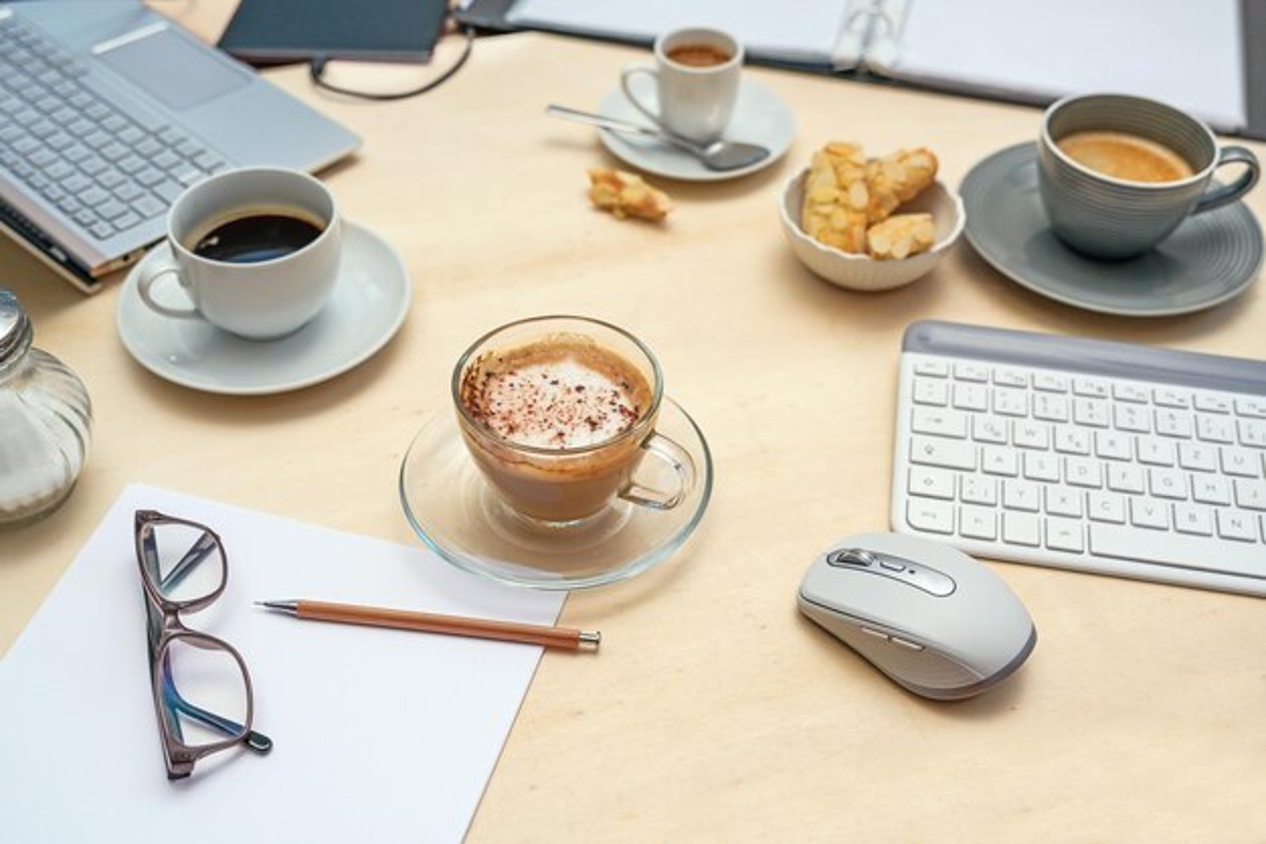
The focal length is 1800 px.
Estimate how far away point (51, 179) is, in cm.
92.2
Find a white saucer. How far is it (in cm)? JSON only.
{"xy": [288, 355], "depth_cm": 86.9}
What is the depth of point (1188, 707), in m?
0.729
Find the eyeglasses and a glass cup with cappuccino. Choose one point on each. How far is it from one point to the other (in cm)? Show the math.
Eyeglasses: at (191, 654), depth ≈ 73.2 cm
Glass cup with cappuccino: at (567, 419), depth ≈ 76.9 cm
Difference in the image plane ≈ 18.0 cm
Depth difference = 76.9 - 73.2 = 3.7 cm
Total distance = √(difference in the image plane² + depth difference²) = √(18.0² + 3.7²) = 18.4 cm
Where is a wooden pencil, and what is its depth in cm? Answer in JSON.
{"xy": [437, 622], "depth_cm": 74.4}
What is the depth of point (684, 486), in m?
0.790
